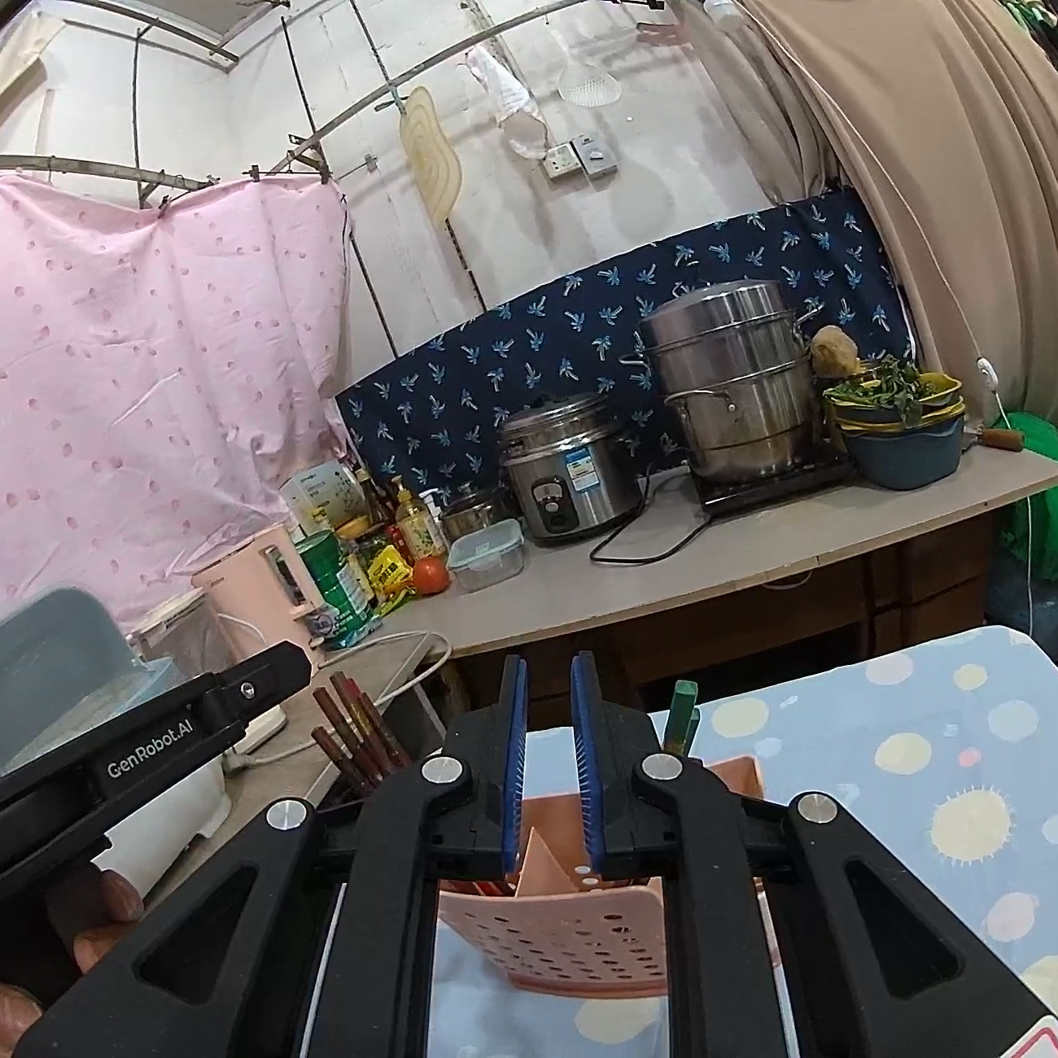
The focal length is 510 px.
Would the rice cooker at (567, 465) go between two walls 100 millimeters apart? Nope.
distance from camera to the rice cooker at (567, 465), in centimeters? 92.3 centimeters.
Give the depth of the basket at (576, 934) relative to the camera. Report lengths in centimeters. 19.2 centimeters.
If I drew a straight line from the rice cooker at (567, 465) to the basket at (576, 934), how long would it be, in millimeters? 806 millimeters.
